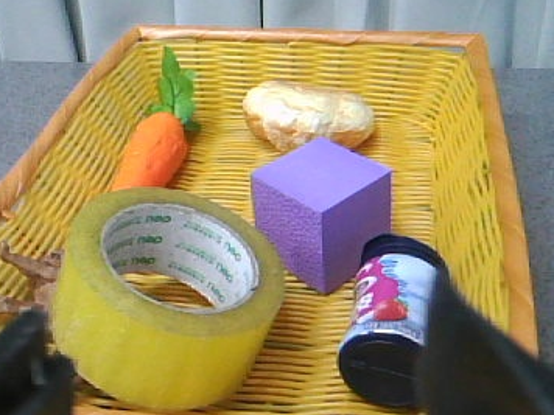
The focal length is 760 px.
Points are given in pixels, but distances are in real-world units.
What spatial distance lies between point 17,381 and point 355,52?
1.758 ft

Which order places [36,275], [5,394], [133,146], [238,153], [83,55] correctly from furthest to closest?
[83,55]
[238,153]
[133,146]
[36,275]
[5,394]

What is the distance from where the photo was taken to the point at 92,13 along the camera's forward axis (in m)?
0.754

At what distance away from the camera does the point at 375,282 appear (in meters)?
0.394

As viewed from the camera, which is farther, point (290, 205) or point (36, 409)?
point (290, 205)

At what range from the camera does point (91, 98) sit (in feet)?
1.800

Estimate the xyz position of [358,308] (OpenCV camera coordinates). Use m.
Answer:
(0.040, 0.049, 0.383)

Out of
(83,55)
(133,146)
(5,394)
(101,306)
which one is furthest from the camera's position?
(83,55)

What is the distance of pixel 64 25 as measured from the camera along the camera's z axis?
2.508ft

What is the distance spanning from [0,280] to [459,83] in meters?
0.354

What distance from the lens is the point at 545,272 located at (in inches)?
18.98

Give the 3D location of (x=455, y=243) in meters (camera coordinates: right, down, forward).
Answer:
(0.103, 0.020, 0.457)

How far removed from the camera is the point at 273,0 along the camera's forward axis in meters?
0.728

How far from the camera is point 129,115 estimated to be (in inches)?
22.74

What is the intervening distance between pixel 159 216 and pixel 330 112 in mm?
179

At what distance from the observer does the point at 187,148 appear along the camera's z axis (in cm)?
55.9

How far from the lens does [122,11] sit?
0.752 m

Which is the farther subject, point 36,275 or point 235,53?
point 235,53

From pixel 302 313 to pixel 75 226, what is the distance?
144 mm

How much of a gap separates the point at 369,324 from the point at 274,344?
0.242 ft

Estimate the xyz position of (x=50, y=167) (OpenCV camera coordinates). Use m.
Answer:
(-0.149, -0.026, 0.494)

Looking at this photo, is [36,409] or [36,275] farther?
[36,275]

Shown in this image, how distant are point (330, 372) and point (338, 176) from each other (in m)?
0.112
